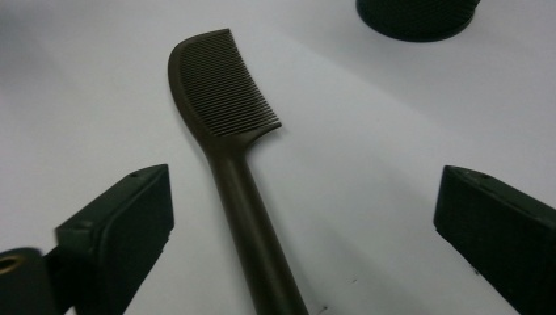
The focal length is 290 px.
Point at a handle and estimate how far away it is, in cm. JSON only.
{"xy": [270, 282], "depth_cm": 11.6}
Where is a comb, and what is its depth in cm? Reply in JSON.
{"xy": [228, 116], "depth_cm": 16.8}
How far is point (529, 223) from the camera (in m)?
0.062
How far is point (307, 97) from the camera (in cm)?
17.8
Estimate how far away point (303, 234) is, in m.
0.137
